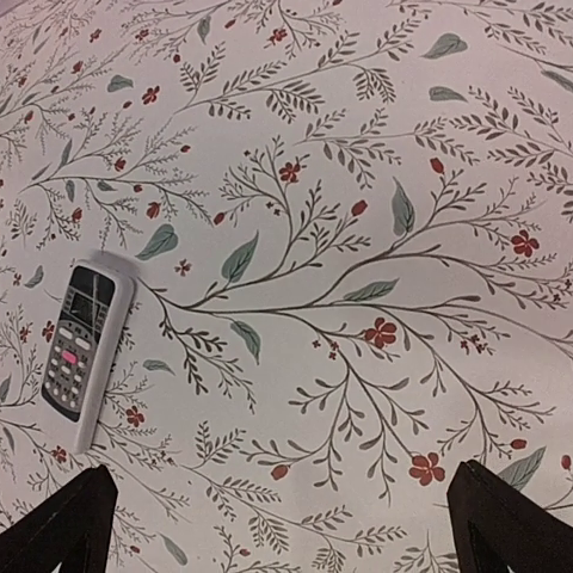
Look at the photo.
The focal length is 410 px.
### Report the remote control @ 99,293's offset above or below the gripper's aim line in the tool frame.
Down 22 millimetres

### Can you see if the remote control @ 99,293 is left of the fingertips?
Yep

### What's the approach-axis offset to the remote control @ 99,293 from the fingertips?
~161 millimetres

